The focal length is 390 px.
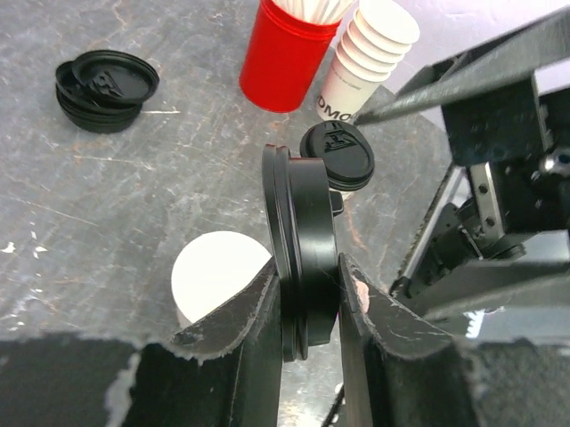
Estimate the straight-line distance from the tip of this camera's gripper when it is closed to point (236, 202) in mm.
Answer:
351

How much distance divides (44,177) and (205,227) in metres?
0.18

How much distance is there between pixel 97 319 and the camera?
0.38 meters

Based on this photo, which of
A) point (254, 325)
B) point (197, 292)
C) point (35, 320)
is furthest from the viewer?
point (35, 320)

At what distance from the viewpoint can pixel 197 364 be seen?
0.04m

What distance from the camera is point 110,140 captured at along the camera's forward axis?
0.48m

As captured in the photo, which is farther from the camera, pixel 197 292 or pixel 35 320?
pixel 35 320

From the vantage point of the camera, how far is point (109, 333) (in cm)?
37.7

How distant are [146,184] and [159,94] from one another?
5.86 inches

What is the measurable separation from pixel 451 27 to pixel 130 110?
525mm

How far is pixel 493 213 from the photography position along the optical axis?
21.2 centimetres

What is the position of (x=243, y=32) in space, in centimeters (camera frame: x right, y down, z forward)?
(-7.0, -31.1, 66.6)

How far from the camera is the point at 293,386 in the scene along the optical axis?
401 mm

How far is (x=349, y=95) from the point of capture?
1.828 ft

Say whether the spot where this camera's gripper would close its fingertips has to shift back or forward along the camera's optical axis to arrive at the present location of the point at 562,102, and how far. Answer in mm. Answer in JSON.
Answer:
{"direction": "forward", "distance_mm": 32}

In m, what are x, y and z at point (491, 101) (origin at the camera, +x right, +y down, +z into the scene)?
(0.108, -0.058, 0.192)

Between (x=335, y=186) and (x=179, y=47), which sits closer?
(x=335, y=186)

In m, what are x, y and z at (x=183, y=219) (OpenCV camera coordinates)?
(-0.116, 0.007, 0.459)

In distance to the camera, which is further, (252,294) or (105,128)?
(105,128)

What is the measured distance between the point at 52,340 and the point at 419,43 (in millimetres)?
753

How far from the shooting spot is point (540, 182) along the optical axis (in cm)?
19.8

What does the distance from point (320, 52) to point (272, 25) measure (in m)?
0.07

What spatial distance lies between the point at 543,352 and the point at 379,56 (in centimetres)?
52.1

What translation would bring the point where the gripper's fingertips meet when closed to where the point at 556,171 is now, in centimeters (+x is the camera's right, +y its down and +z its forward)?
(13.2, -4.1, 4.1)

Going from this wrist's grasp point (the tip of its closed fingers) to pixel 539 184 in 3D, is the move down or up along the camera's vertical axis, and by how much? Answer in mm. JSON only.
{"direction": "up", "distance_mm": 35}

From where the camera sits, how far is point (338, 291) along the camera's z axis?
0.13 metres

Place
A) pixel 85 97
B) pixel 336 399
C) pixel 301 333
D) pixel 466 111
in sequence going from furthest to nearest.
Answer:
pixel 85 97
pixel 336 399
pixel 466 111
pixel 301 333
